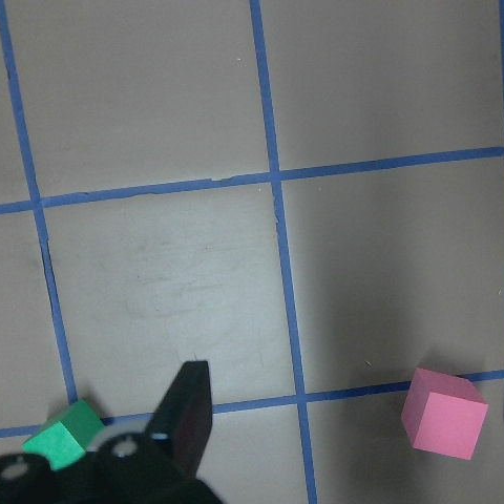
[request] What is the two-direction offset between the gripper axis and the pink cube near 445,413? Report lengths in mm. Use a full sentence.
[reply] The in-plane displacement from the gripper axis to the pink cube near 445,413 amounts to 101 mm to the right and 180 mm down.
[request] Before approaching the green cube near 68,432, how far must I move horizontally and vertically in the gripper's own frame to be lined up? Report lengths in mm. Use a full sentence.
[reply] To center the green cube near 68,432 on the tool axis, the gripper moves 263 mm to the left and 199 mm down.
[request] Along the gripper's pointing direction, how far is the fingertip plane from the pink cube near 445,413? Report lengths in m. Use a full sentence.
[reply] In the pointing direction, the distance still to close between the jaws and the pink cube near 445,413 is 0.286 m.
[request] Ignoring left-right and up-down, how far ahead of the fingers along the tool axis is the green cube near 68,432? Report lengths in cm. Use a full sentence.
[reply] Ignoring sideways offset, the green cube near 68,432 is ahead of the fingertips along the approach axis by 27.4 cm.
